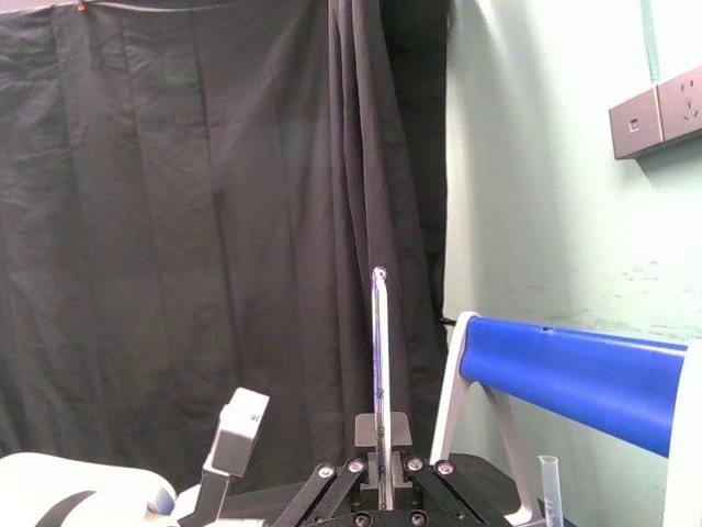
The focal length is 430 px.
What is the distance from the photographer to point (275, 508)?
2.067 ft

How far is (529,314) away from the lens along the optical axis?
102.3 centimetres

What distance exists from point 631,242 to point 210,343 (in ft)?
3.275

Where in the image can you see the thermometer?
(378,351)

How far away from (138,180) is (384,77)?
27.95 inches

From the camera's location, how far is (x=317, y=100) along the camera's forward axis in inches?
47.04

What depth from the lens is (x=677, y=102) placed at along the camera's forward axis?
1.957 ft

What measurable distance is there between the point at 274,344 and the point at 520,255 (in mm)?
673

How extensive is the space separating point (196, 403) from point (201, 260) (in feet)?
1.269

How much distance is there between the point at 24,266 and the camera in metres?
1.156

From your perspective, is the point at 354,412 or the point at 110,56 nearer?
the point at 354,412

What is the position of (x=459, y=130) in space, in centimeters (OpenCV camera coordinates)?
(30.4, -41.2, 126.3)

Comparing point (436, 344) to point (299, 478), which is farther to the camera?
point (299, 478)

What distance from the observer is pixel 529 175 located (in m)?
0.978

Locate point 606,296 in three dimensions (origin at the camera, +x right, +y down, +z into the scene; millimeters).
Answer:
(464, 49, 794)

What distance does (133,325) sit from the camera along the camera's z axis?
1.161 metres

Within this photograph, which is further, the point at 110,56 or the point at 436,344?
the point at 110,56

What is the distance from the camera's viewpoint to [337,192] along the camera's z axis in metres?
1.061
